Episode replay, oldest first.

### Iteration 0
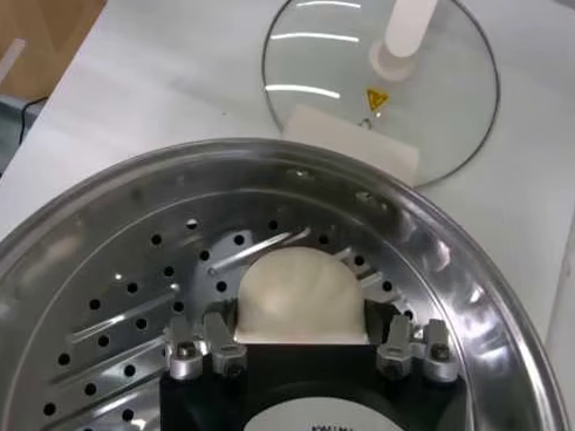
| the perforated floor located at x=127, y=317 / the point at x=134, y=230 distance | 5.5 cm |
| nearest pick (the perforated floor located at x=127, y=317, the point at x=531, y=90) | the perforated floor located at x=127, y=317 |

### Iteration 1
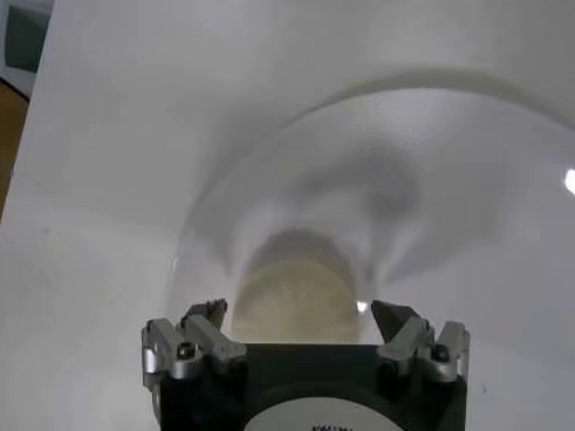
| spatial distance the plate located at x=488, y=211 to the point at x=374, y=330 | 10.5 cm |
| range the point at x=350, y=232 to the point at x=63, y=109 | 21.8 cm |

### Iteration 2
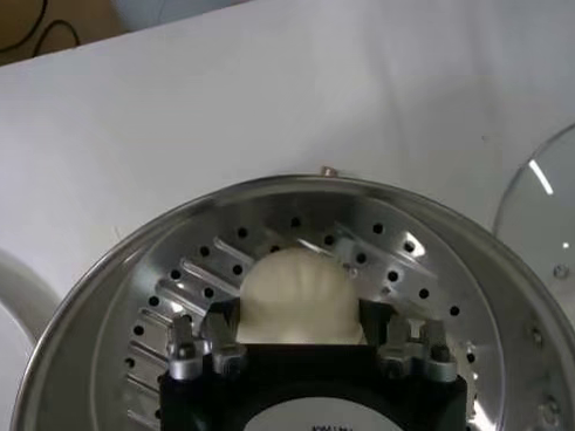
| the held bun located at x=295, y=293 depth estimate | 22.8 cm |
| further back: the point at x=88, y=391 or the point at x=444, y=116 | the point at x=444, y=116 |
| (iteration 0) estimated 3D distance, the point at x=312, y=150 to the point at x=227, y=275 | 10.1 cm |
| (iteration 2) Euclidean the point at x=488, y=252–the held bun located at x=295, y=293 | 10.4 cm |
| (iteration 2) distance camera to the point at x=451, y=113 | 40.5 cm |
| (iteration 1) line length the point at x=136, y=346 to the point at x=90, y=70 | 19.5 cm |
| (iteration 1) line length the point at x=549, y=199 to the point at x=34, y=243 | 34.3 cm |
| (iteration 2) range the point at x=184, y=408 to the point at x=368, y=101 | 34.4 cm |
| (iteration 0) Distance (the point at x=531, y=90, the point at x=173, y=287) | 46.8 cm |
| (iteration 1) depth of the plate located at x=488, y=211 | 24.5 cm |
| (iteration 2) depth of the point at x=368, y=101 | 40.0 cm |
